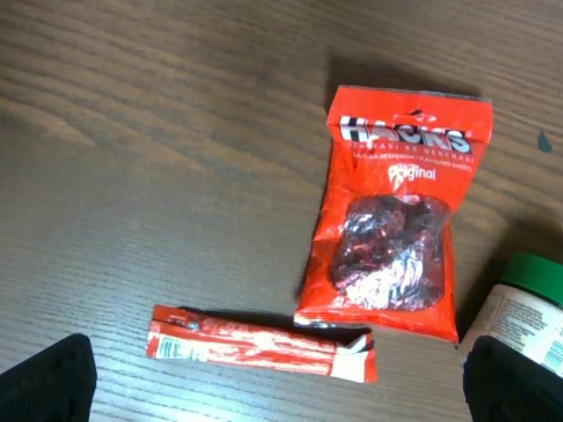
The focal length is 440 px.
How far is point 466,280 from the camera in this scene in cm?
32.1

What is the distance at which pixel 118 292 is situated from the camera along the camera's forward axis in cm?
28.6

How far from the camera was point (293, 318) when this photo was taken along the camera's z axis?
11.89 inches

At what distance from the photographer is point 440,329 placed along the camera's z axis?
0.941 feet

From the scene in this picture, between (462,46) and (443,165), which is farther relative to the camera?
(462,46)

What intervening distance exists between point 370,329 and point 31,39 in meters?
0.29

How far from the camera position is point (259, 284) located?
0.30 m

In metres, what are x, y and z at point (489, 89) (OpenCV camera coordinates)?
(0.151, -0.088, 0.318)

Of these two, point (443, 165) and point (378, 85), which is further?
point (378, 85)

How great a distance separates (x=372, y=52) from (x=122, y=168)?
0.19 metres

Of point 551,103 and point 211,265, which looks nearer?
point 211,265

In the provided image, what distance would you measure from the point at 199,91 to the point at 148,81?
1.32 inches

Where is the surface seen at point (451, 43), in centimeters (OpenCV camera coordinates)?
(12.1, -12.0, 31.3)

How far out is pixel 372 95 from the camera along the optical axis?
0.921 ft

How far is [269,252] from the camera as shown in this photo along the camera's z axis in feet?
0.98

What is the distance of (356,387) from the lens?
0.31m

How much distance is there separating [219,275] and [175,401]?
0.293 ft

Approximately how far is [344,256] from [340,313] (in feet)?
0.12

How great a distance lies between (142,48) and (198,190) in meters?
0.10

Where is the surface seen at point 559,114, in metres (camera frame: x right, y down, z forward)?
(0.208, -0.072, 0.327)

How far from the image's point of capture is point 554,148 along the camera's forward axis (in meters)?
0.33
